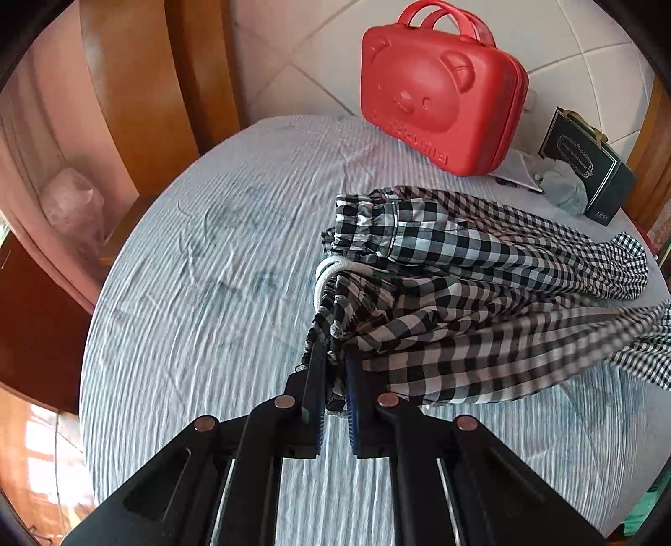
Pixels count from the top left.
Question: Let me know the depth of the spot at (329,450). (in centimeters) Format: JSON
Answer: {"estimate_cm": 17.3}

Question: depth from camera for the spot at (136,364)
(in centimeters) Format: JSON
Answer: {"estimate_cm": 20.3}

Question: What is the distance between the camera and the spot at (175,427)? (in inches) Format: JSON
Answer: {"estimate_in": 6.9}

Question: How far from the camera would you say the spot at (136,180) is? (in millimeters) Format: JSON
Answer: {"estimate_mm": 607}

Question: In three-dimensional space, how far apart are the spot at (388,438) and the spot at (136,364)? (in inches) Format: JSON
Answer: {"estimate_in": 10.3}

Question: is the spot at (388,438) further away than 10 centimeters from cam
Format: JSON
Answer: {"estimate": false}

